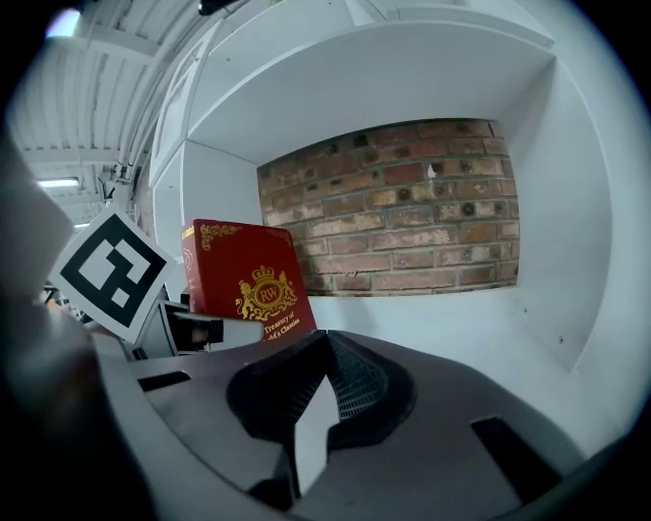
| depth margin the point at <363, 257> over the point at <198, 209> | 18.0 centimeters. |
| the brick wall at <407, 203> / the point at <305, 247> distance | 33.1 centimeters. |
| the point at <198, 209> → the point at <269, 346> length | 33.1 centimeters. |
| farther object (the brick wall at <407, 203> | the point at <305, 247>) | The point at <305, 247>. |
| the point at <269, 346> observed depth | 7.8 centimeters. |
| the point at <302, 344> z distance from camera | 8.3 centimeters. |
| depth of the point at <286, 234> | 24.9 centimeters. |
